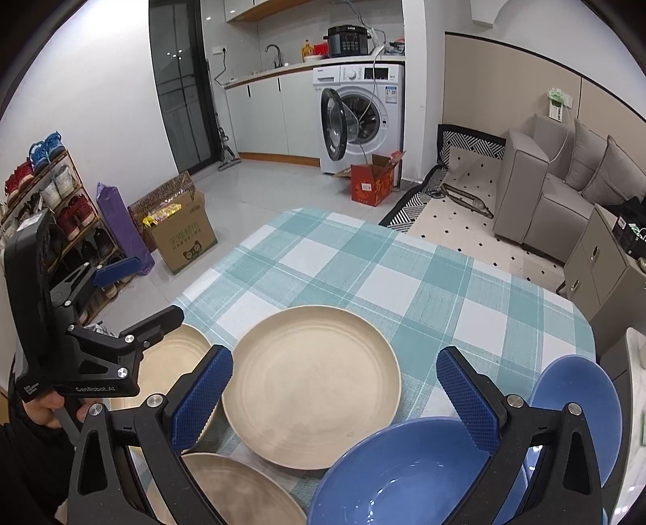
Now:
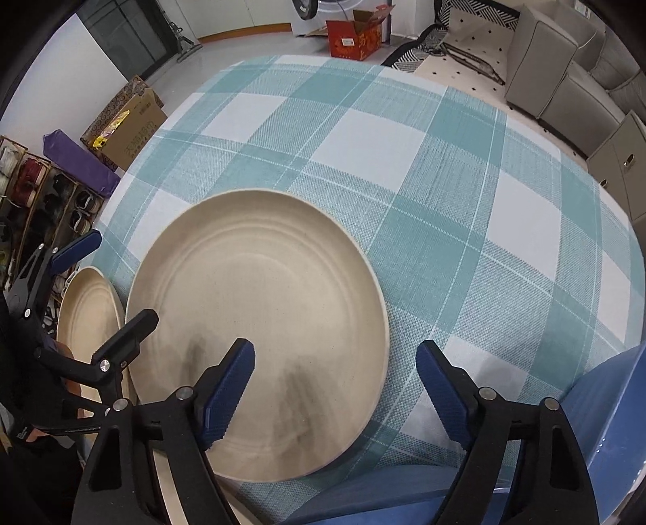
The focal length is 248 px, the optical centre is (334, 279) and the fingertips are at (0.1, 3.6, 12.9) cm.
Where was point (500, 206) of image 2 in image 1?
[464, 319]
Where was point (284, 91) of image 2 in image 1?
[336, 245]
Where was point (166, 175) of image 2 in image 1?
[253, 283]
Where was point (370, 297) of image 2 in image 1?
[392, 368]
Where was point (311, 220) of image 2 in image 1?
[360, 326]
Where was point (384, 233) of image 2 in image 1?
[396, 336]
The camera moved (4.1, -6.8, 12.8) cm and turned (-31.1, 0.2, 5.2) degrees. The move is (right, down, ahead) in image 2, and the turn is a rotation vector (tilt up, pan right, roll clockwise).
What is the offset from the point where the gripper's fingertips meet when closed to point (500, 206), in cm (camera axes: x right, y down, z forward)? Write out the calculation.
In image 1: (464, 319)
Lens distortion: too large to triangulate
Depth by eye ≈ 15.6 cm
Right of the camera ≈ 13.0 cm
Down from the camera ≈ -5.7 cm
From the fingertips = (right, down, depth) − fingertips = (13.0, -5.7, 15.6) − (0.1, 3.6, 12.9) = (12.9, -9.3, 2.7) cm
Between the fingers? no
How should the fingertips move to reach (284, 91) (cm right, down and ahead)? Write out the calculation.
In image 1: (336, 245)
Lens distortion: too large to triangulate
Depth by eye ≈ 20.8 cm
Right of the camera ≈ -5.4 cm
Down from the camera ≈ -20.4 cm
From the fingertips = (right, down, depth) − fingertips = (-5.4, -20.4, 20.8) − (0.1, 3.6, 12.9) = (-5.5, -24.0, 7.9) cm
Between the fingers? no
